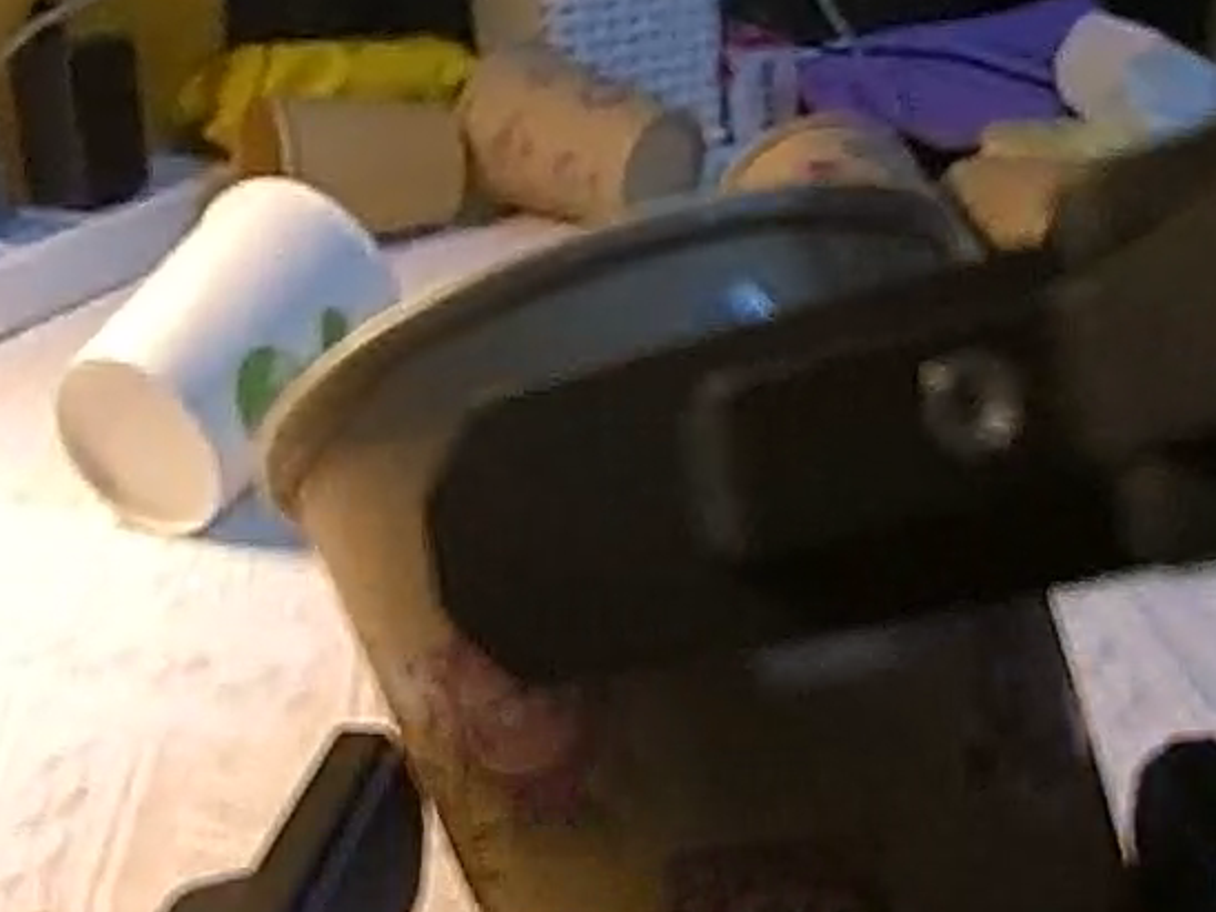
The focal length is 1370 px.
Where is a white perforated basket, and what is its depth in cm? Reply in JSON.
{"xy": [635, 3], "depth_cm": 61.5}
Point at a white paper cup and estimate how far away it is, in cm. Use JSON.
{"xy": [167, 402], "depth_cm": 30.2}
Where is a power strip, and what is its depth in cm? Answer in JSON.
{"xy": [43, 262], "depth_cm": 46.5}
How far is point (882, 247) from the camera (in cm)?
10.6
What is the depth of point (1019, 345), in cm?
6.4
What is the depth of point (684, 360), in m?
0.08
